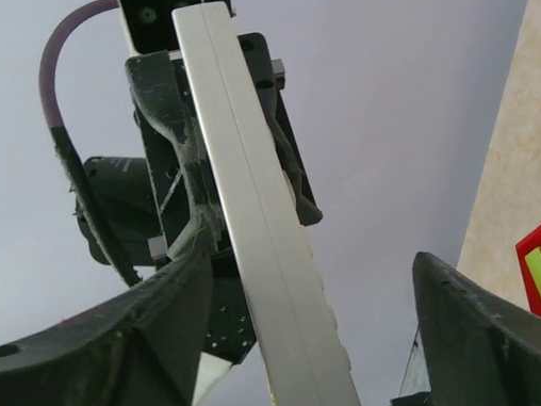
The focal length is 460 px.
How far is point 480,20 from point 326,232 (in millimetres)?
400

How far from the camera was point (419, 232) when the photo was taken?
0.723m

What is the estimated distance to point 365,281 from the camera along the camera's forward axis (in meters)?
0.736

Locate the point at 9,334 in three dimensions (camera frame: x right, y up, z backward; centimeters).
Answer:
(-38.5, -19.4, -72.8)

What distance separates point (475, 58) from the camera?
2.204 ft

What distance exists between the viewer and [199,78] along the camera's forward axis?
0.149 metres

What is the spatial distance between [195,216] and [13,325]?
0.697 meters

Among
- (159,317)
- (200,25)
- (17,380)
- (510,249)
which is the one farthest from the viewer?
(510,249)

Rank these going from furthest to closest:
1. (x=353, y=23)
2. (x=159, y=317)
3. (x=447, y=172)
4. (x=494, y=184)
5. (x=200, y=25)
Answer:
(x=447, y=172) > (x=353, y=23) > (x=494, y=184) > (x=200, y=25) > (x=159, y=317)

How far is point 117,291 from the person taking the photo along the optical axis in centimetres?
72.3

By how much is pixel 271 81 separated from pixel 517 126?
1.620 feet

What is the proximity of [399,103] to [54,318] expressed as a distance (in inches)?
24.03

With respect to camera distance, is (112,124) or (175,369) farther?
(112,124)

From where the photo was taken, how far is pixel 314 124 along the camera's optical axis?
683mm

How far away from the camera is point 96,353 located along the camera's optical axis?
8.0 cm

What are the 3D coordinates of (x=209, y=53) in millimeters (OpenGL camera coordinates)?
(-20, 49, -153)

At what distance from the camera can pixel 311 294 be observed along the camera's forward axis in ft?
0.383

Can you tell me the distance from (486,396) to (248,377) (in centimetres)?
72.0

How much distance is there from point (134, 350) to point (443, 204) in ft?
2.270

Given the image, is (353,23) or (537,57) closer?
(537,57)

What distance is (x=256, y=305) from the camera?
0.117 metres

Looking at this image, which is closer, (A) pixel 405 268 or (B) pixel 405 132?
(B) pixel 405 132

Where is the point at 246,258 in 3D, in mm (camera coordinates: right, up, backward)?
(-6, -14, -123)
